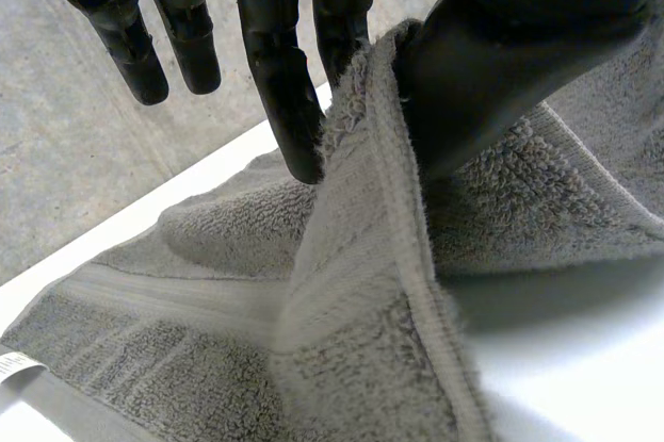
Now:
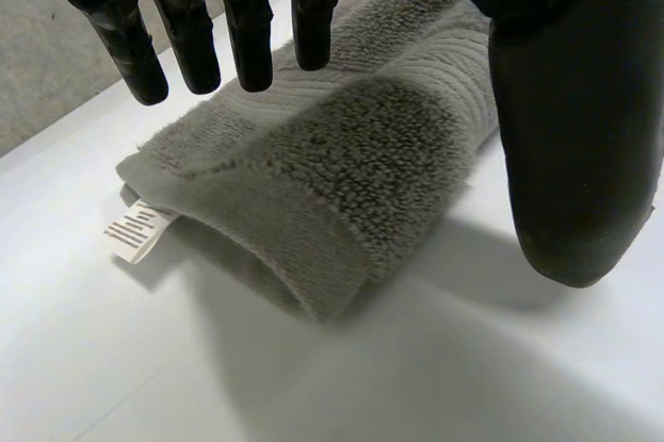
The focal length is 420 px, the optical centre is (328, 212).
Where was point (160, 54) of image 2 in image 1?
[99, 225]
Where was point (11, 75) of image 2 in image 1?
out of view
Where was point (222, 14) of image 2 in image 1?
[163, 184]
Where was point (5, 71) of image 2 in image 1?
out of view
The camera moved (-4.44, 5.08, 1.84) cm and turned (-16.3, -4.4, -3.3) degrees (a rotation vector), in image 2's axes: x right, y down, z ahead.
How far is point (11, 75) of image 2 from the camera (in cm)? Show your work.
Match in image 1: out of view, so can't triangulate
Depth ~ 51.4 cm
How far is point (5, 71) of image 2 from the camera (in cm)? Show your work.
Match in image 1: out of view, so can't triangulate
Depth ~ 51.0 cm
